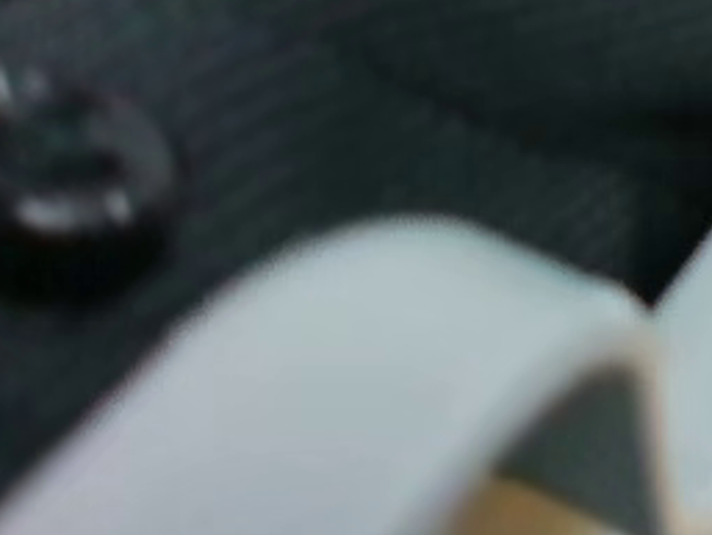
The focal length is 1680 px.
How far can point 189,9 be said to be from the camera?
0.07m

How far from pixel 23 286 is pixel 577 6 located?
47mm

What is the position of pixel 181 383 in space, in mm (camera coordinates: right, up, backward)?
(-5, -3, -48)

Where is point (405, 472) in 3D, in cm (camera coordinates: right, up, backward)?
(0.1, -0.6, -4.6)

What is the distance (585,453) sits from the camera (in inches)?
2.42

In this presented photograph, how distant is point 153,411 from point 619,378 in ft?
0.05

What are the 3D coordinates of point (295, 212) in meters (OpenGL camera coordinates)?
(-0.003, 0.002, -0.070)

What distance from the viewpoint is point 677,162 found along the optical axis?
102mm

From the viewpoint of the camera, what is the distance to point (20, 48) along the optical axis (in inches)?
2.71

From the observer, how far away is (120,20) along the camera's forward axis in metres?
0.07

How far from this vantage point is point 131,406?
0.157 feet

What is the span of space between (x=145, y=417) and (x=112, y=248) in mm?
12

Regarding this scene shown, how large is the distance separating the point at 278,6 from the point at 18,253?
2.4cm

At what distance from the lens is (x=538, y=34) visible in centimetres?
9.2

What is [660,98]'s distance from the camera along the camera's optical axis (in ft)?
0.33

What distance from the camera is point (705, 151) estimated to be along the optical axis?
103mm

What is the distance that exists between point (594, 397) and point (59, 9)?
30 millimetres
